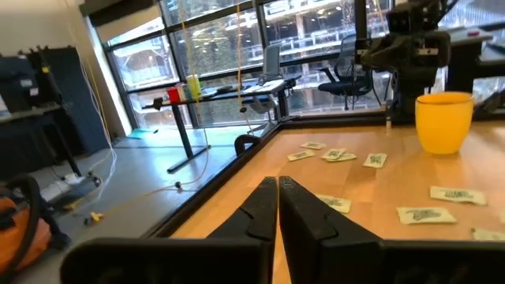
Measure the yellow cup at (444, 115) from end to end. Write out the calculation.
Physical size ≈ 12.3 cm
Opposite edges: (444, 92), (444, 153)
Size in pixels = 153 - 92 = 61 px
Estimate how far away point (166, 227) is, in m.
0.418
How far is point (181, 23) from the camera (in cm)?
353.3
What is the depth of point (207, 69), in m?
3.658
